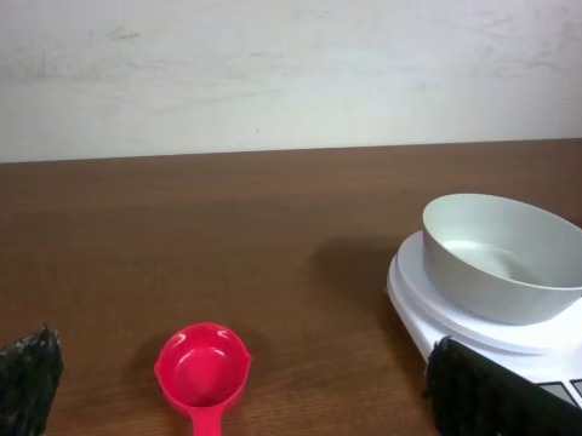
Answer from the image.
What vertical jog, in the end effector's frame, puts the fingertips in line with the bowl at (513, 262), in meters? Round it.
The up/down move of the end effector in its own frame that lines it up with the bowl at (513, 262) is 0.10 meters down.
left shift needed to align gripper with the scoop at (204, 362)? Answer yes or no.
Yes.
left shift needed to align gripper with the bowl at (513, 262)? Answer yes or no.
No.
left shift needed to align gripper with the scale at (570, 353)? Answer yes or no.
No.
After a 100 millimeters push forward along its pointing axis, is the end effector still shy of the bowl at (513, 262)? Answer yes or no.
Yes.
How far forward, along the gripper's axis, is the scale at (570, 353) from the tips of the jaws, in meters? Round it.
Approximately 0.13 meters.
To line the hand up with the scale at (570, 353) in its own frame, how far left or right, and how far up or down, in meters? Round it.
Go 0.22 meters right and 0.13 meters down.
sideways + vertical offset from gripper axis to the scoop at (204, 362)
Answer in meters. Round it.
It's 0.03 meters left and 0.14 meters down in the gripper's frame.
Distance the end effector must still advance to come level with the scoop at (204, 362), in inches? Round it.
Roughly 5 inches ahead of the tips.
